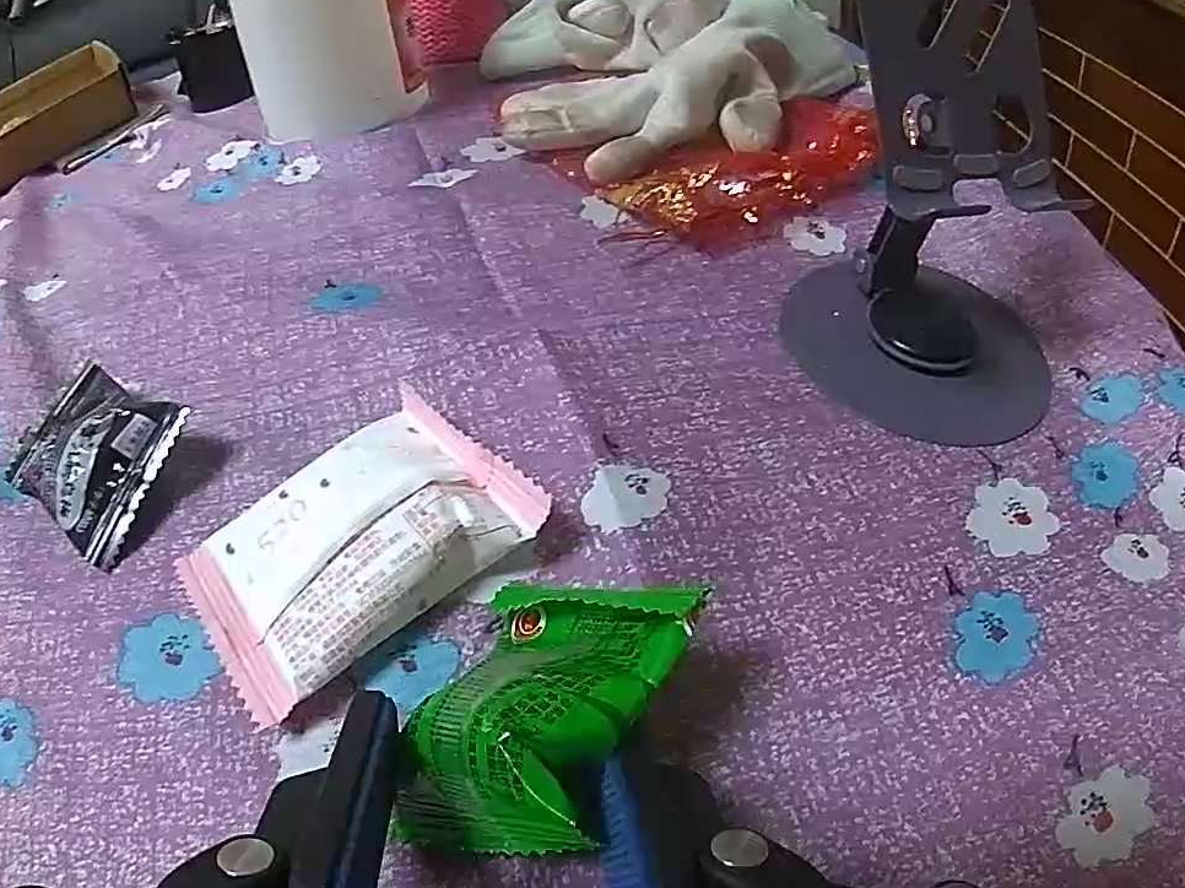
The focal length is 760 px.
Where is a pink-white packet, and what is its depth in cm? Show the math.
Location: (405, 510)
Edge pixels: (216, 645), (485, 448)
Size in the image = √((485 − 216)² + (645 − 448)²) = 333 px
True size ≈ 6.8 cm
Distance from the camera = focal length × true size / size in the image = 760 × 6.8 / 333 = 15.5 cm
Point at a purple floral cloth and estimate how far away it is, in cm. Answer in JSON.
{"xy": [1080, 671], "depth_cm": 11.2}
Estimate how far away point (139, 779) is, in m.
0.131
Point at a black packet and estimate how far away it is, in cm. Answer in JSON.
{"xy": [98, 450], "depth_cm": 17.2}
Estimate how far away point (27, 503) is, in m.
0.187
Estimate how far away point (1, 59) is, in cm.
106.1
